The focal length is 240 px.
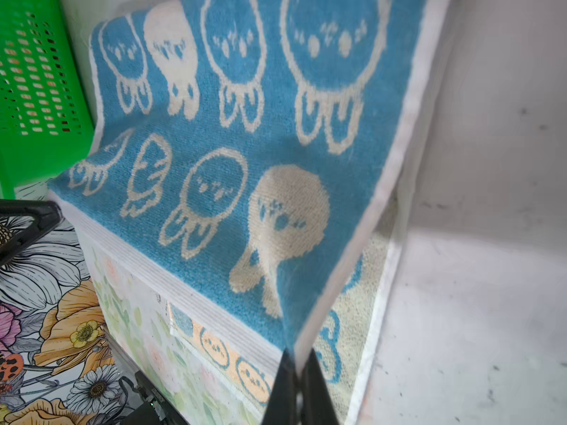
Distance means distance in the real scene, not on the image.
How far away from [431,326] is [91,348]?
0.854 metres

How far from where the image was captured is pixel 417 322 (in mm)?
117

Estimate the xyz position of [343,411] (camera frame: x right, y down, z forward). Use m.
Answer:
(0.045, 0.138, 0.167)

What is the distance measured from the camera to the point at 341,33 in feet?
0.324

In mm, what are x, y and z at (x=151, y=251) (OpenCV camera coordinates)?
(-77, 22, 145)

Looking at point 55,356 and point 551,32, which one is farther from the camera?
point 55,356

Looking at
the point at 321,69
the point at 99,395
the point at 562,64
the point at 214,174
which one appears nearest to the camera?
the point at 562,64

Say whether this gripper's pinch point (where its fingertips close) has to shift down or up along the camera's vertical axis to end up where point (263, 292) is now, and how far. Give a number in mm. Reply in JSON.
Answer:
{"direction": "up", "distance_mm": 20}

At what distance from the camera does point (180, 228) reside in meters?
0.143

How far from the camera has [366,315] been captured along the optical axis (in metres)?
0.136

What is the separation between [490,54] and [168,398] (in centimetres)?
61.3

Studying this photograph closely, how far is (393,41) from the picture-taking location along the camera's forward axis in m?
0.089

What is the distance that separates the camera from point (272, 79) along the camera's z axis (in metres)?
0.123

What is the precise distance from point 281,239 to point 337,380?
121 mm

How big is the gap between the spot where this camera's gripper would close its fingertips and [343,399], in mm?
109

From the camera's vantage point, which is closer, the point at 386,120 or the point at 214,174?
the point at 386,120

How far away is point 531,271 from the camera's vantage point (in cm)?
8.4

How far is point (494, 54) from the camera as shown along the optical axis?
79mm

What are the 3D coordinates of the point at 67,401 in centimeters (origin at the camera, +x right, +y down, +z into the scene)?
(-55.5, 45.8, 63.2)

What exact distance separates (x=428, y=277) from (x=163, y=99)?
0.198 metres

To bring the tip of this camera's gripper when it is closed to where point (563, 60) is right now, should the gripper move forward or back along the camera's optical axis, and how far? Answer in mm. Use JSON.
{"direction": "back", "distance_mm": 22}

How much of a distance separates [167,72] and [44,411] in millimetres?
856

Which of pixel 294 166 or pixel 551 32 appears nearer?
pixel 551 32

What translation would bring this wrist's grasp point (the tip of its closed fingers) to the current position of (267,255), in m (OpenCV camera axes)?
(-0.013, -0.036, 0.020)

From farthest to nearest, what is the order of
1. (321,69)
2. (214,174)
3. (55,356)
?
(55,356) > (214,174) > (321,69)

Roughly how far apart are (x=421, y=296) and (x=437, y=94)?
0.282 feet

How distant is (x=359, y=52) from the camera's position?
0.097 m
